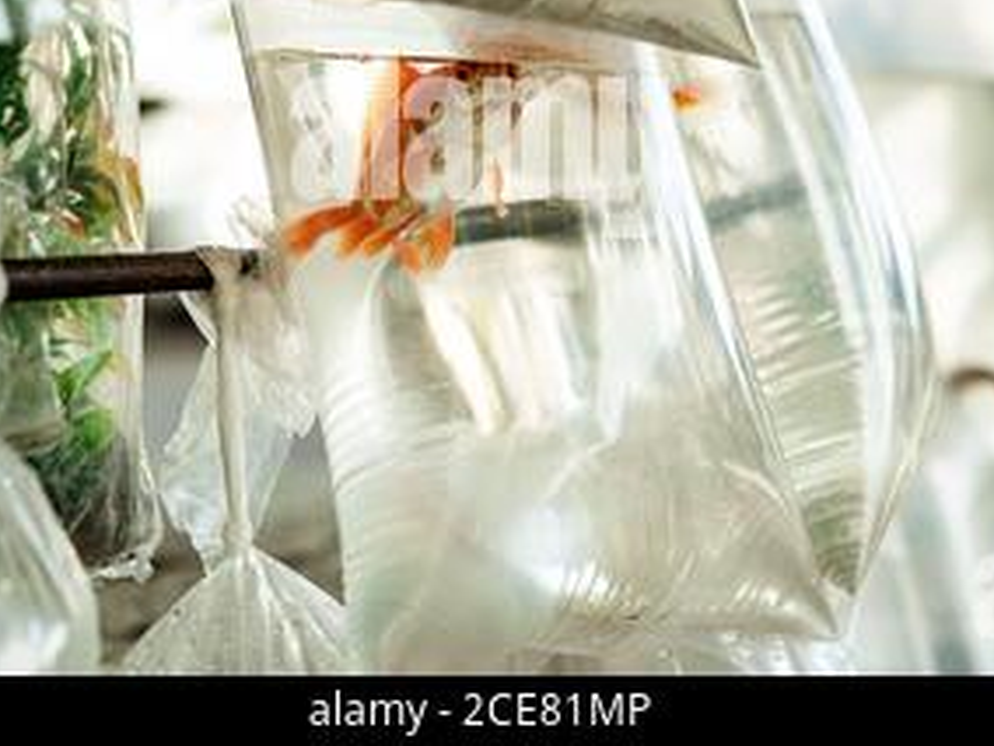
What is the depth value of the metal rod near x=120, y=274?
101.2 cm.

